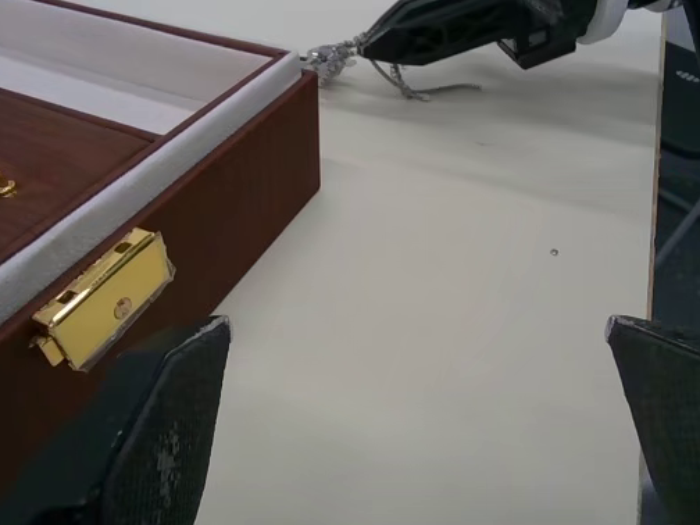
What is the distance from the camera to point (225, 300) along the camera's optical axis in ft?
0.599

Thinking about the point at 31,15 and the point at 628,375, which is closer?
the point at 628,375

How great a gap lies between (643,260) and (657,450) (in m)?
0.135

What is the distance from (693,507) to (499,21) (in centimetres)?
23.0

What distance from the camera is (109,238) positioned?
13.0 centimetres

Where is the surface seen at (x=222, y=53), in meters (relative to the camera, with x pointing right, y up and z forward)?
(-0.044, 0.073, 0.193)

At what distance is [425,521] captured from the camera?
0.129 meters

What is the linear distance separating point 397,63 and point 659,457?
224 millimetres

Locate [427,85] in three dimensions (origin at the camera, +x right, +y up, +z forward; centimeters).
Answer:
(4.2, 9.6, 29.8)

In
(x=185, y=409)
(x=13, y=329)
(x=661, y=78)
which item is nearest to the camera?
(x=185, y=409)

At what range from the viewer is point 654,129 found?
26.6 centimetres

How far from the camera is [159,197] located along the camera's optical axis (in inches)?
5.55

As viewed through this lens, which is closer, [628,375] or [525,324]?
[628,375]

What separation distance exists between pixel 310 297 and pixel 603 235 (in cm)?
11.7

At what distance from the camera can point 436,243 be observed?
0.204m

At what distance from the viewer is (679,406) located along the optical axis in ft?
0.252

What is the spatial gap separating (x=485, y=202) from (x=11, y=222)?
166mm

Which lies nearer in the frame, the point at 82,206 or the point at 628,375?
the point at 628,375

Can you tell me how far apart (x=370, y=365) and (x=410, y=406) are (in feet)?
0.059

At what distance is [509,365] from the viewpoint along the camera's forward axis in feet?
0.534

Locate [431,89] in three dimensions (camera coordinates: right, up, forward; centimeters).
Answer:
(4.4, 9.3, 29.4)

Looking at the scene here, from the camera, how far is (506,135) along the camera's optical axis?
26.0cm

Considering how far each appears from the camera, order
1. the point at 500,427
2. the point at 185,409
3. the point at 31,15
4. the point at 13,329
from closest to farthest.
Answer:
the point at 185,409 < the point at 13,329 < the point at 500,427 < the point at 31,15
